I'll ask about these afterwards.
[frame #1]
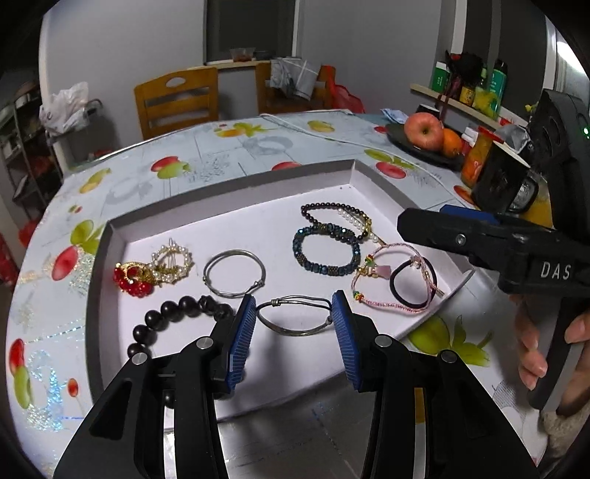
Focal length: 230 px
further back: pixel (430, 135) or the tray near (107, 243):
pixel (430, 135)
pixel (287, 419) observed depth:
108 millimetres
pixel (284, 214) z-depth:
235 millimetres
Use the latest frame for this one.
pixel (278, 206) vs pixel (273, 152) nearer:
pixel (278, 206)
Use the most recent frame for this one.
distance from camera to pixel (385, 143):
429 millimetres
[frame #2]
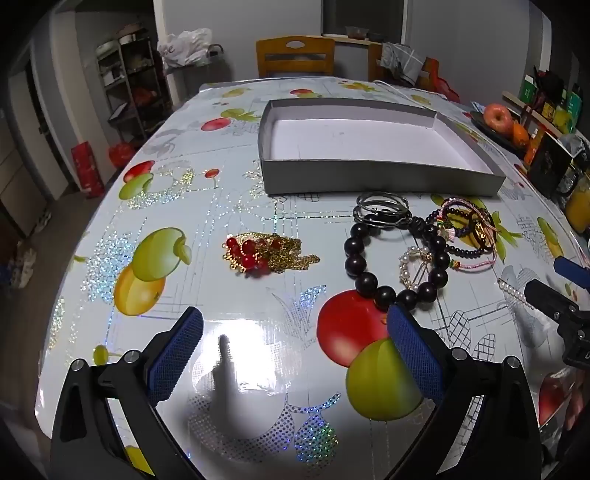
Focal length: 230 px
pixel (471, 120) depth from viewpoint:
412 millimetres
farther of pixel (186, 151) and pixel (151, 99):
pixel (151, 99)
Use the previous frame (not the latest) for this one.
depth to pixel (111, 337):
119 millimetres
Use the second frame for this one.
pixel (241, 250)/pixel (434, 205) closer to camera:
pixel (241, 250)
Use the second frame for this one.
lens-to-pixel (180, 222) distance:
188 millimetres
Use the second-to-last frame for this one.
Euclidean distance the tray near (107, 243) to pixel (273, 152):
281 millimetres
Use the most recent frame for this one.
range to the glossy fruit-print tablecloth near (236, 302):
142 millimetres
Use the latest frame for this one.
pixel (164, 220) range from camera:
191 millimetres
